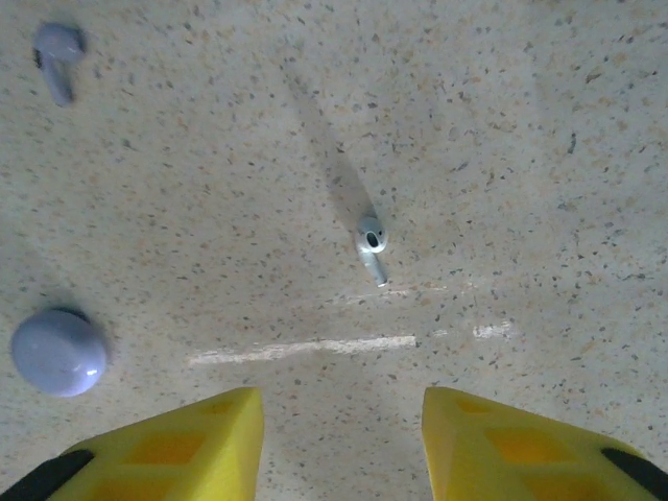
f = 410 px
**Question:** From the camera's view, which way should the lavender earbud seen at 54,52 not be slid if it is meant to get closer to the loose white earbud seen at 370,245 sideways: right or left?
**Answer:** left

**Question:** If a pointer moved straight across the picture from left to right, would it pass the loose white earbud seen at 370,245 before the lavender earbud seen at 54,52?
**Answer:** no

